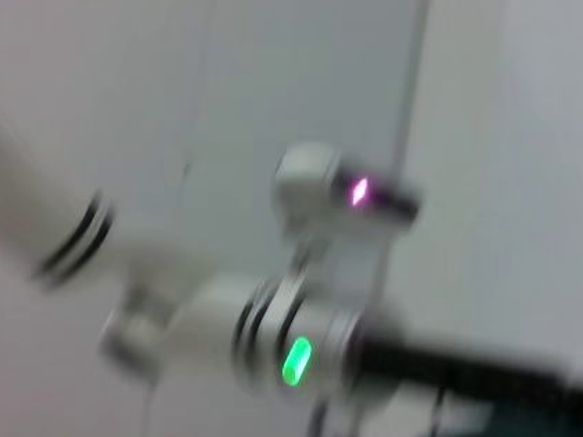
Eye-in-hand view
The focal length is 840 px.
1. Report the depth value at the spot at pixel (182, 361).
50.7 cm.
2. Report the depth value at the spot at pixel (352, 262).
135.5 cm.
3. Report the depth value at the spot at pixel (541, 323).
84.0 cm.
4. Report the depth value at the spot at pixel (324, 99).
135.8 cm.
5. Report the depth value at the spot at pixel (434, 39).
125.1 cm.
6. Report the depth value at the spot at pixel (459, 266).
105.5 cm.
